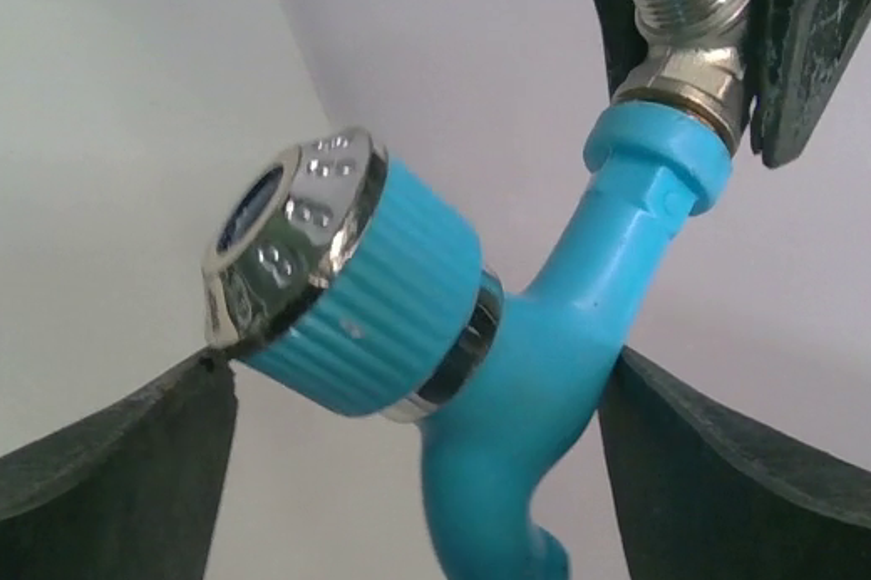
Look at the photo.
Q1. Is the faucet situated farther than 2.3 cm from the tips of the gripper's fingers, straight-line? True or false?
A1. true

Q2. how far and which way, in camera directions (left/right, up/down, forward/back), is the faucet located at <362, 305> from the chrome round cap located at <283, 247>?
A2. 1.1 cm to the right / 0.8 cm down / 0.4 cm back

